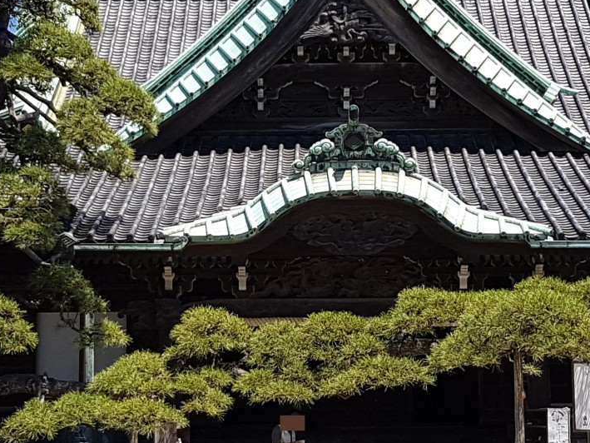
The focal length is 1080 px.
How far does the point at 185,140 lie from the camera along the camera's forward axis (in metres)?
16.2

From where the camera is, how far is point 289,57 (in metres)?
15.8

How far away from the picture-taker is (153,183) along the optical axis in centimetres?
1515

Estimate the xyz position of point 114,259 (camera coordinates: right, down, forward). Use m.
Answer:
(-2.18, 0.46, 13.15)

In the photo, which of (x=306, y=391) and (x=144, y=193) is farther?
(x=144, y=193)

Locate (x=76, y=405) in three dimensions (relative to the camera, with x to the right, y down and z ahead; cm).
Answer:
(-222, 188, 1111)

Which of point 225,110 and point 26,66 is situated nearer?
point 26,66

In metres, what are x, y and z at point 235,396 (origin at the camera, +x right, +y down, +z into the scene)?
(-0.97, 2.89, 17.86)

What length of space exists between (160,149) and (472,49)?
15.6 ft

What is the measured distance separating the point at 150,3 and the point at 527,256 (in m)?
10.7

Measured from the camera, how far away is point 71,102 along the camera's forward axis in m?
12.1

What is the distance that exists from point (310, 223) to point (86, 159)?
280 cm

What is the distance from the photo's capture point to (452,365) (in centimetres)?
1080

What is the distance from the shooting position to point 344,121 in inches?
630

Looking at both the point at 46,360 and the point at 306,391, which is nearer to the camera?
the point at 306,391

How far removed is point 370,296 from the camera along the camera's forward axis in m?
14.2

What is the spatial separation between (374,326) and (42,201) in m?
3.91

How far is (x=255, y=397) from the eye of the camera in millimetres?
11378

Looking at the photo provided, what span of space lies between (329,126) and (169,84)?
244 centimetres

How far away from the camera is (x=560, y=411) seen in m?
11.9

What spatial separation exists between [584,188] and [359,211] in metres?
3.45
